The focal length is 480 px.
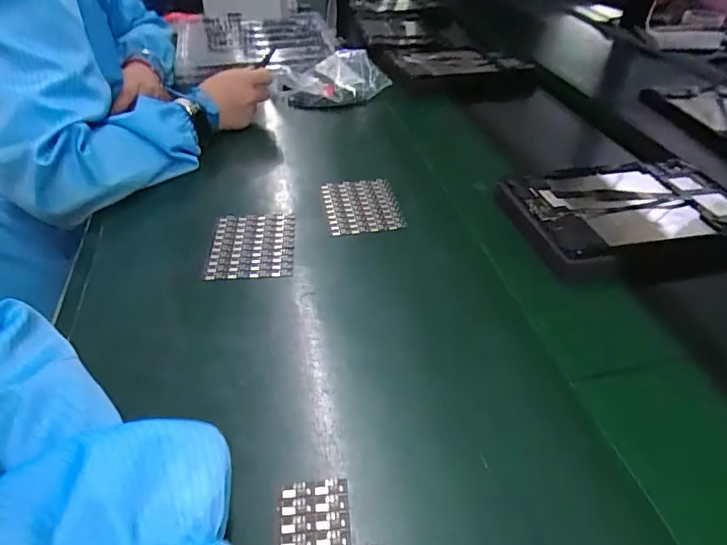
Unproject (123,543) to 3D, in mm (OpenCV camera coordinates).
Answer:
(-108, 122, 217)

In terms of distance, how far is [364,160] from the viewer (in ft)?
2.797

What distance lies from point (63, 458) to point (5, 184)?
39.0cm

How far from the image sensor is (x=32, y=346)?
28.5cm

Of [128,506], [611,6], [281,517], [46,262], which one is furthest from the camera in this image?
[611,6]

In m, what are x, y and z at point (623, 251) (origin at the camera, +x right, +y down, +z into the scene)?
(0.249, -0.020, 0.459)

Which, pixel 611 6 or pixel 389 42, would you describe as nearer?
pixel 389 42

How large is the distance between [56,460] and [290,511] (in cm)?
12.9

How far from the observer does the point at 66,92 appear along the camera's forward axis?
49.1 cm

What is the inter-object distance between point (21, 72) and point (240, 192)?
0.240 m

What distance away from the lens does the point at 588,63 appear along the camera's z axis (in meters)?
1.368

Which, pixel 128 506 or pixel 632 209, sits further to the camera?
pixel 632 209

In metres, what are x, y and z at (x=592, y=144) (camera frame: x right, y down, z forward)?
(0.545, -0.305, 1.141)

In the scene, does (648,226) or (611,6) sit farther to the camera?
(611,6)

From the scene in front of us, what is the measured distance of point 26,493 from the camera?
0.235 meters

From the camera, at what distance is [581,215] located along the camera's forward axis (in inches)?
19.41

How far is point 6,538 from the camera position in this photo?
232 mm

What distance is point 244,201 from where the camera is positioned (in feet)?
1.892

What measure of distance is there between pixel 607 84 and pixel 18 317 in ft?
4.288

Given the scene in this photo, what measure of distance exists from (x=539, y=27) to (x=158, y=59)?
1461mm

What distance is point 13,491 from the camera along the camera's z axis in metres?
0.237

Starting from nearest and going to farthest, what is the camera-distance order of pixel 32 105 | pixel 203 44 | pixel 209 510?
1. pixel 209 510
2. pixel 32 105
3. pixel 203 44

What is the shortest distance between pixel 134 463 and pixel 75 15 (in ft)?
1.558
